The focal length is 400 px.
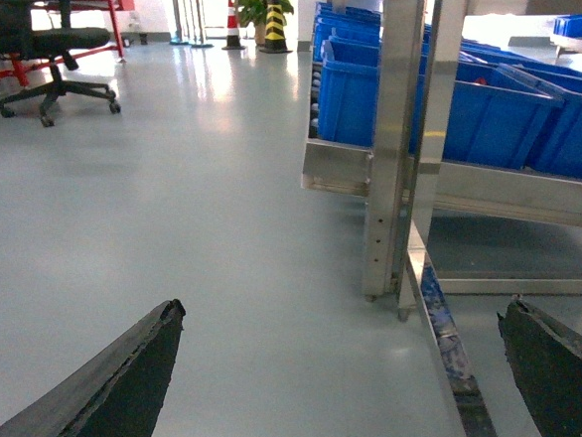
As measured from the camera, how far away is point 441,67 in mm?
607

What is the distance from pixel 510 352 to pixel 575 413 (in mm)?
21

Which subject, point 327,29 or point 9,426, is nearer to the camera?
point 9,426

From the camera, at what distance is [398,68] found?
66.3 centimetres

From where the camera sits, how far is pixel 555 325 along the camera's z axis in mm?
83

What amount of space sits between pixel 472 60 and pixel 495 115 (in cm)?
51.5

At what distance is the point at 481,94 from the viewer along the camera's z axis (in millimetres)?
776

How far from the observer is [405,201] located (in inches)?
31.96

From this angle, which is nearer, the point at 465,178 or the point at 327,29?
the point at 465,178

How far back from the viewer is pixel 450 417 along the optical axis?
18.84 inches

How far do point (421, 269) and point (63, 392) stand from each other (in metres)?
0.704

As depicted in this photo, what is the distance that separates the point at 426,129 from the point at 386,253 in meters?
0.288

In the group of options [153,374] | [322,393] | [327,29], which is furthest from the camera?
[327,29]

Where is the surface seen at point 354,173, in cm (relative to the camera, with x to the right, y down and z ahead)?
(13.0, -9.3, 81.8)

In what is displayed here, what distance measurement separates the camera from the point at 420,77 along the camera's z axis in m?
0.756

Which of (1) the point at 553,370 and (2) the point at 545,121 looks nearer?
(1) the point at 553,370

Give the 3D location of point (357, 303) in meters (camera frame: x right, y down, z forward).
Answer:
(0.155, 0.200, 0.929)

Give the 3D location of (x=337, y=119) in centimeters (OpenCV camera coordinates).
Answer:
(9.5, -20.3, 81.7)

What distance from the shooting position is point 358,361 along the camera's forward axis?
0.786 m

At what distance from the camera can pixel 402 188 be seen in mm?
774

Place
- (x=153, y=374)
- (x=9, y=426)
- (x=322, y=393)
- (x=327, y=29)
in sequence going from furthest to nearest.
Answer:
(x=327, y=29) > (x=322, y=393) > (x=153, y=374) > (x=9, y=426)

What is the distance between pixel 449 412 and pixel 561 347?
0.481 metres
